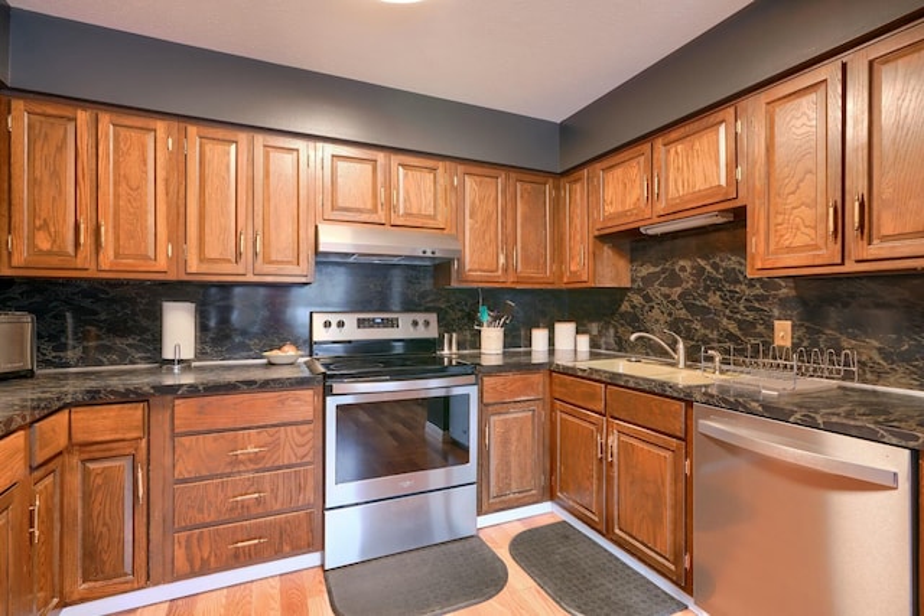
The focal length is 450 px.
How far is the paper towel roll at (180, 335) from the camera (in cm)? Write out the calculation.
Opposite edges: (178, 301), (178, 361)
True size ~ 29.9 cm
Apparent size = 361 - 301 = 60 px
Distance from the camera = focal length * true size / apparent size = 450 * 29.9 / 60 = 224.2 cm
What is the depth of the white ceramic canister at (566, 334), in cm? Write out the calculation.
Opposite edges: (565, 321), (565, 350)
True size ~ 20.7 cm
Apparent size = 350 - 321 = 29 px
Distance from the camera = focal length * true size / apparent size = 450 * 20.7 / 29 = 321.2 cm
